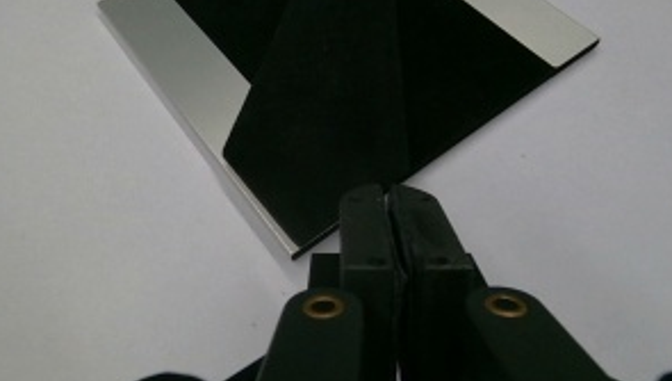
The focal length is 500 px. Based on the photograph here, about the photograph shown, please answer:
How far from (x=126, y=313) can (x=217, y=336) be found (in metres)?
0.031

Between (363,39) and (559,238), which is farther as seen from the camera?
(363,39)

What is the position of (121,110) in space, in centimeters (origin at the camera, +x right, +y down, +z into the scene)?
(-8.6, -3.2, 20.0)

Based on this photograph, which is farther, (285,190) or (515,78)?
(515,78)

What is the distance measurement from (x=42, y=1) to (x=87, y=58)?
0.160ft

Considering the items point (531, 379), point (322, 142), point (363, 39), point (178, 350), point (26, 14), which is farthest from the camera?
point (26, 14)

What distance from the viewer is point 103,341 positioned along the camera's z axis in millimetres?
154

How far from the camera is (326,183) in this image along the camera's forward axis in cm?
17.1

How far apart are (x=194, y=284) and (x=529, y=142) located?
0.131 m

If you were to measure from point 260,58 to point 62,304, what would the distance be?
0.117m

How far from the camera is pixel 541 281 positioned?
0.160 metres

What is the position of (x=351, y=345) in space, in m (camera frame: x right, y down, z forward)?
(0.002, 0.019, 0.060)

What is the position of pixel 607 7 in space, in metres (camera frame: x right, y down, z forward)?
(0.124, -0.083, 0.222)

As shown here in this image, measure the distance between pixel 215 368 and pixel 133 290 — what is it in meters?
0.039

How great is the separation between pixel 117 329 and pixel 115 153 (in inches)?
2.69

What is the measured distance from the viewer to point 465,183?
179 millimetres

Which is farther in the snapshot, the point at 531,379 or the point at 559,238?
the point at 559,238

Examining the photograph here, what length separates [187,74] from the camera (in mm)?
205

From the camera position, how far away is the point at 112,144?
19.2 centimetres

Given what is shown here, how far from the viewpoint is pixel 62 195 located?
0.181 metres

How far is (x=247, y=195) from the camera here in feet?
0.576

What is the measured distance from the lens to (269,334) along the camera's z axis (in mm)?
154

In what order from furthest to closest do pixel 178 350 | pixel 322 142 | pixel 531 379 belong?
pixel 322 142 > pixel 178 350 > pixel 531 379
